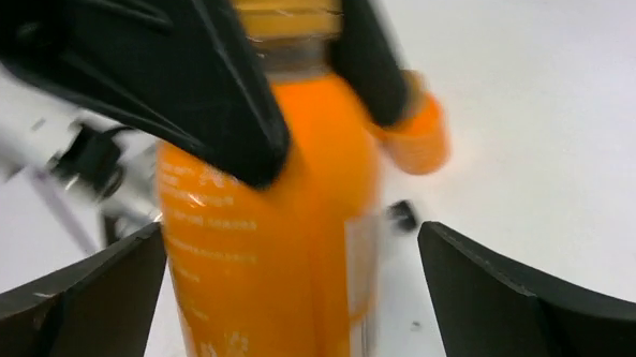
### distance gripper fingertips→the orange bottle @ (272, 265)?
It's 1.8 inches.

